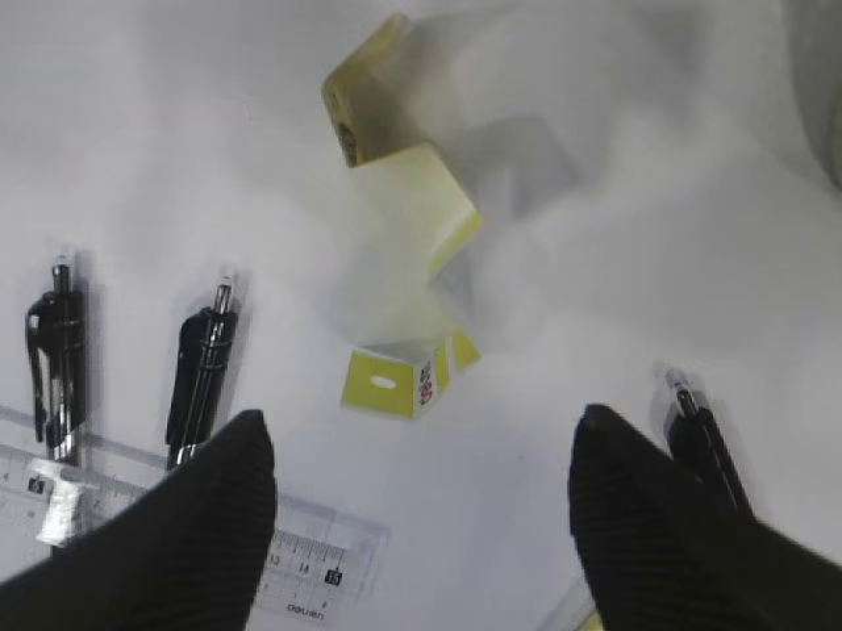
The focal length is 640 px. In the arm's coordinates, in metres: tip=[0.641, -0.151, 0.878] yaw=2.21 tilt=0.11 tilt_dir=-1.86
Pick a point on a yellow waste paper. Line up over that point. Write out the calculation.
Yellow waste paper: pixel (401, 263)
Where the gripper would land: (430, 282)
Gap right in the picture ≈ -0.009 m
Gap up in the picture ≈ 0.005 m
Picture right, in the arm's axes = (cos(yaw), sin(yaw)) = (cos(2.21), sin(2.21)) = (-0.597, 0.803)
Picture up, in the arm's axes = (-sin(yaw), cos(yaw)) = (-0.803, -0.597)
Move = gap right × picture right + gap up × picture up = -0.009 × (-0.597, 0.803) + 0.005 × (-0.803, -0.597) = (0.001, -0.010) m
Goal = tip + move = (0.641, -0.151) + (0.001, -0.010) = (0.642, -0.161) m
Distance to move = √(0.001² + (-0.010)²) = 0.010 m
Lined up before moving (within 0.02 m)? 0.010 < 0.02, so yes
